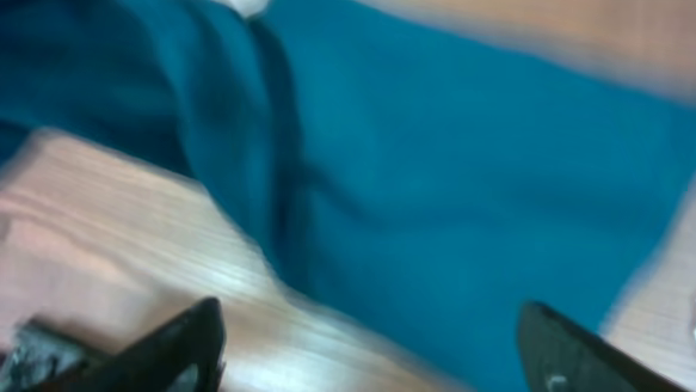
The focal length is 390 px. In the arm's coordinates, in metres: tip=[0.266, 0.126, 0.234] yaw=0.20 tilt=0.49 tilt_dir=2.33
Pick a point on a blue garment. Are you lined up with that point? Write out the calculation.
Blue garment: at (449, 178)
Going straight down, the gripper lands at: (457, 211)
Gap right in the picture: about -0.007 m
Gap up in the picture: about 0.028 m
Picture right, in the arm's axes = (cos(yaw), sin(yaw)) = (cos(0.20), sin(0.20)) = (0.980, 0.199)
Picture up, in the arm's axes = (-sin(yaw), cos(yaw)) = (-0.199, 0.980)
Move = gap right * picture right + gap up * picture up = -0.007 * (0.980, 0.199) + 0.028 * (-0.199, 0.980) = (-0.012, 0.026) m
Target = tip + move = (0.266, 0.126) + (-0.012, 0.026) = (0.254, 0.152) m
Length of the move = sqrt((-0.012)^2 + 0.026^2) = 0.029 m
Lined up (within 0.02 m)? 0.029 >= 0.02, so no
